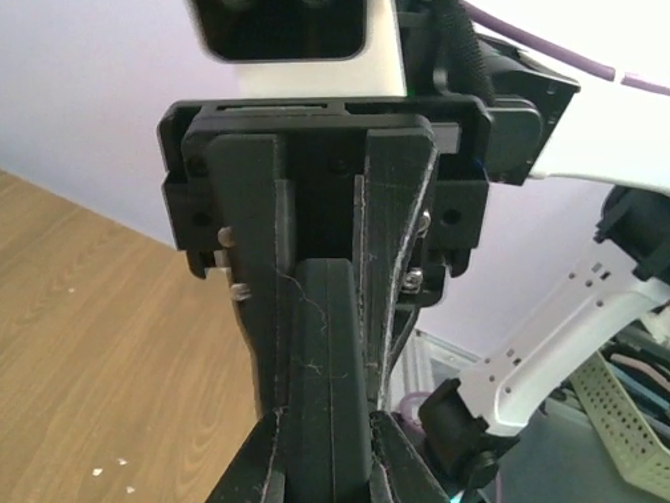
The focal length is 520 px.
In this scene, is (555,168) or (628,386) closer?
(555,168)

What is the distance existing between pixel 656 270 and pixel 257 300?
14.89 inches

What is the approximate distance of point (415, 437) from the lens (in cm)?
61.4

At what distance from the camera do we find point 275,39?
0.432ft

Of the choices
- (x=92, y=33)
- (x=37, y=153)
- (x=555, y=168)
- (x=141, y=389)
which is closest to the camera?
(x=555, y=168)

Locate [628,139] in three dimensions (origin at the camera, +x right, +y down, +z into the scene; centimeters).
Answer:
(17.1, -6.5, 30.5)

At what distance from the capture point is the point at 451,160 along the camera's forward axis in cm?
16.8

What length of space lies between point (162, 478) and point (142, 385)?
0.103 metres

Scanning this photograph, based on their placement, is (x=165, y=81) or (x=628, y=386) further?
(x=628, y=386)

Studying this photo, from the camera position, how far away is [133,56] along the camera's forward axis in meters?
0.667

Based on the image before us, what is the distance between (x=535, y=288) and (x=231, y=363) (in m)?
0.477

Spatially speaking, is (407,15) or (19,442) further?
(19,442)

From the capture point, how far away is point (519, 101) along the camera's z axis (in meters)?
0.244

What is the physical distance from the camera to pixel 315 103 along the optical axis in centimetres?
16.1

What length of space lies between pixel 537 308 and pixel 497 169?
10.41 inches

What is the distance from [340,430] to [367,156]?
79mm

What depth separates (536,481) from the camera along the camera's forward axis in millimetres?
689

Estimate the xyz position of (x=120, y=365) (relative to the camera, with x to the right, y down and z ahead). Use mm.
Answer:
(-219, 116, 525)

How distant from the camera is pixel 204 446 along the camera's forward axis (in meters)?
0.496

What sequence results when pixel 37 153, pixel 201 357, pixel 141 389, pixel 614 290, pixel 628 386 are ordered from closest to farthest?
1. pixel 614 290
2. pixel 141 389
3. pixel 201 357
4. pixel 37 153
5. pixel 628 386

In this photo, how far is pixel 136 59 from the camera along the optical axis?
66.9 cm

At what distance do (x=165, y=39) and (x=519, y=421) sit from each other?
0.598m

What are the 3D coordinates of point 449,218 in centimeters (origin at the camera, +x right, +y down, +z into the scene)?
(3.9, -1.1, 17.7)
